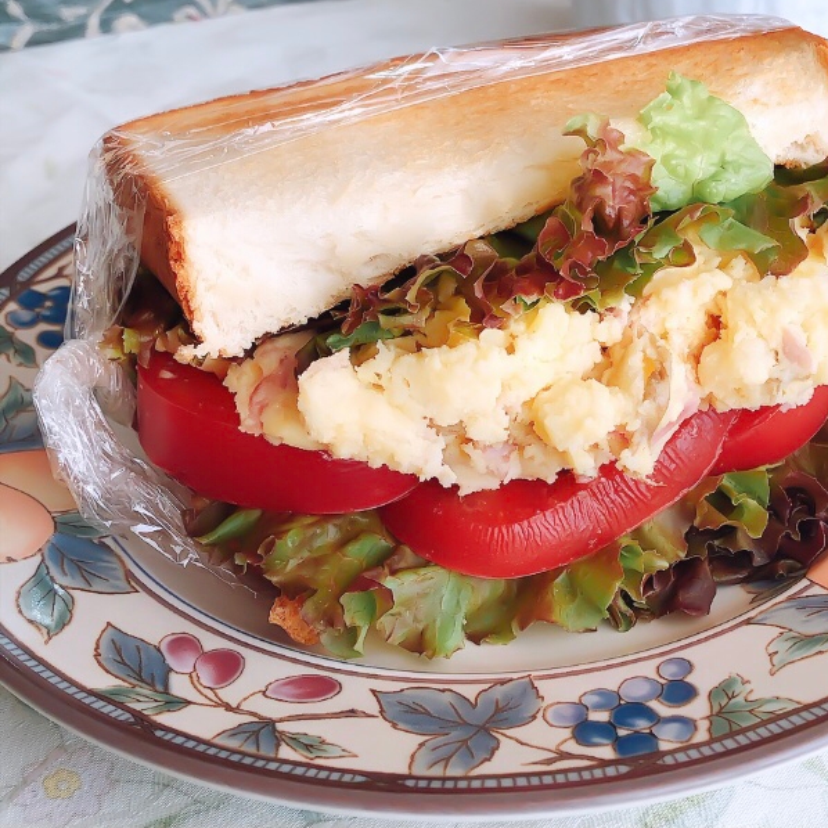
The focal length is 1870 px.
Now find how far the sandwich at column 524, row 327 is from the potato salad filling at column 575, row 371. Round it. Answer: approximately 1cm
